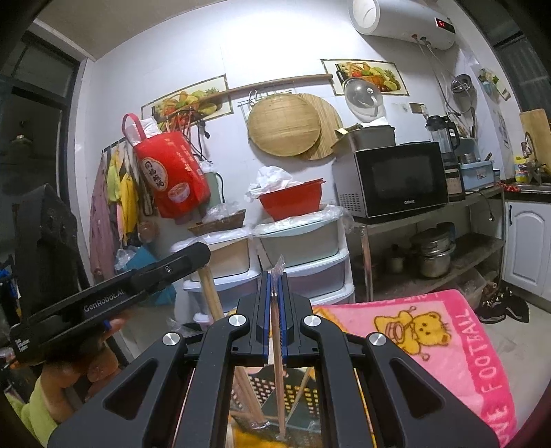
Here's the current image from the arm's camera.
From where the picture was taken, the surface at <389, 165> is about 27 in away.
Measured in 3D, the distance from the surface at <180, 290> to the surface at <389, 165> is 49 in.
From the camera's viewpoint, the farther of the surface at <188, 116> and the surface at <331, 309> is the surface at <188, 116>.
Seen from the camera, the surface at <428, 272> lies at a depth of 32 in.
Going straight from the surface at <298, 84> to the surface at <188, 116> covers 26 in.
